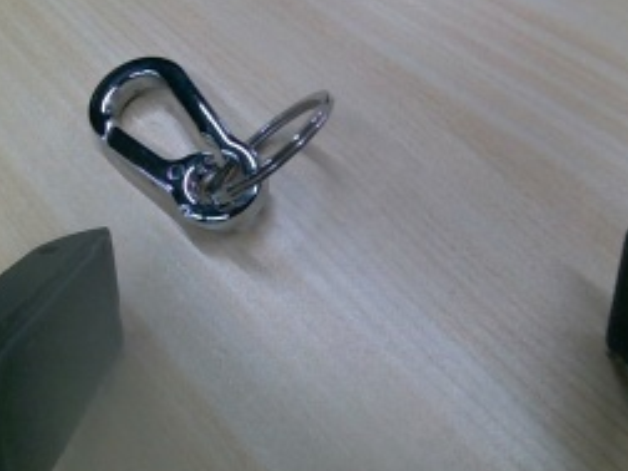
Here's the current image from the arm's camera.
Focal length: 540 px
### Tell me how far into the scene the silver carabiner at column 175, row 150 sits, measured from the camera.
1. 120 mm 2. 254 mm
1. 120 mm

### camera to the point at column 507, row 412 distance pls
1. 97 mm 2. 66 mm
1. 97 mm

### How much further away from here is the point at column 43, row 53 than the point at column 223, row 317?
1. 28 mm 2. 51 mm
1. 28 mm

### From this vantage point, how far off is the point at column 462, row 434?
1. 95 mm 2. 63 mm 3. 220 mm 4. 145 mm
1. 95 mm

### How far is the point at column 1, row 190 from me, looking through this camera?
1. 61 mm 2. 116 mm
2. 116 mm

